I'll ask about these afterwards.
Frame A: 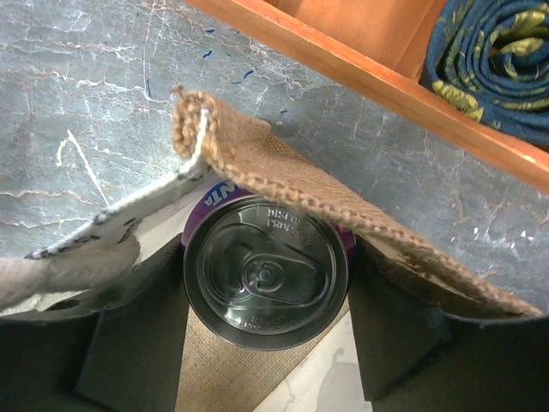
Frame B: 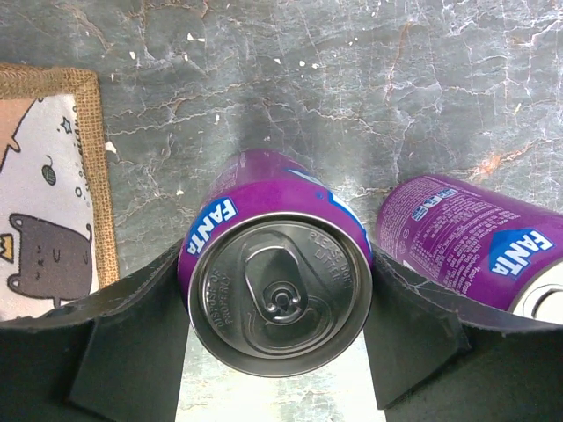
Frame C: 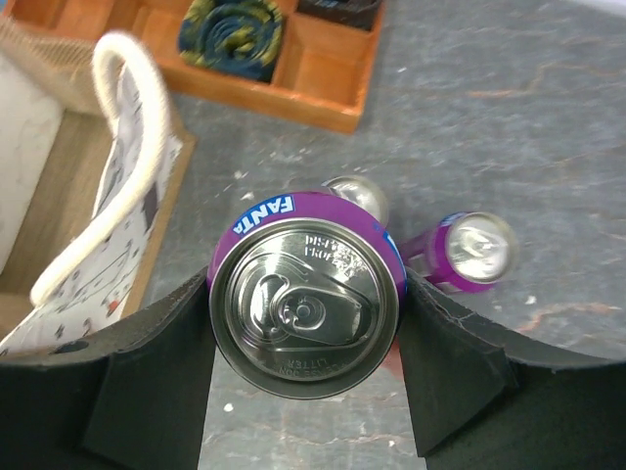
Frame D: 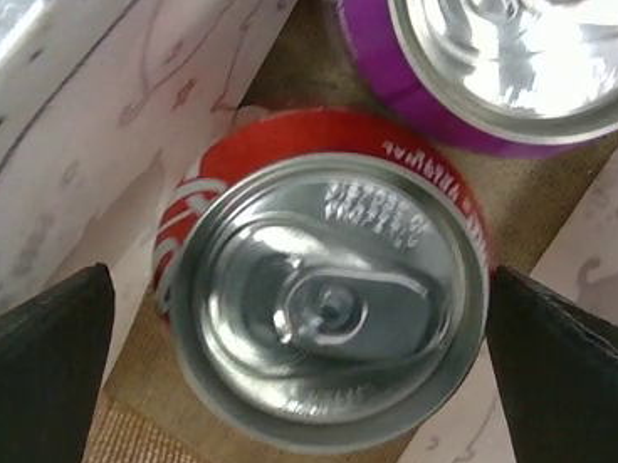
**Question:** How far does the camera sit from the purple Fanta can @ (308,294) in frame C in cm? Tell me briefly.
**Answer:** About 11.0 centimeters.

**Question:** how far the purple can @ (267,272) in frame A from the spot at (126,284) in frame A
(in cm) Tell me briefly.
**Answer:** roughly 4.3 centimeters

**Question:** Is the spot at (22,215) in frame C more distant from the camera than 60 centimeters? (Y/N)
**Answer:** N

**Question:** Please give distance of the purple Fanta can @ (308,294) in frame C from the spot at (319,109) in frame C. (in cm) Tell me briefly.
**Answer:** Around 29.3 centimeters, point to point.

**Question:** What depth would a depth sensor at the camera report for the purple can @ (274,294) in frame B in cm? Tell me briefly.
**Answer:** Maybe 9.9 centimeters.

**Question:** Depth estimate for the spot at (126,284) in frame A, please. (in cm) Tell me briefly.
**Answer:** Somewhere near 9.0 centimeters.

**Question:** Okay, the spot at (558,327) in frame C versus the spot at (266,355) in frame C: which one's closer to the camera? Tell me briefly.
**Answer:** The spot at (266,355) in frame C, I think.

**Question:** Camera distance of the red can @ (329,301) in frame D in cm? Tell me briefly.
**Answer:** Around 11.0 centimeters.

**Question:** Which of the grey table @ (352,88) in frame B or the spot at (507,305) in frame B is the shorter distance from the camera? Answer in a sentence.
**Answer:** The spot at (507,305) in frame B sits closer.

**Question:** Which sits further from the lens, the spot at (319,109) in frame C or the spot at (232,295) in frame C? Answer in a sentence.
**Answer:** The spot at (319,109) in frame C, it's more distant.

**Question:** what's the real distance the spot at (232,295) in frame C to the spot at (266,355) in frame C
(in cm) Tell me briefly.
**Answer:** Around 2.1 centimeters.

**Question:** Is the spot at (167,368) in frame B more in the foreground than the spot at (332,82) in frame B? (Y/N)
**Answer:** Y

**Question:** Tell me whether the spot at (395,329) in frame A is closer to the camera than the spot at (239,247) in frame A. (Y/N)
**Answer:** Y

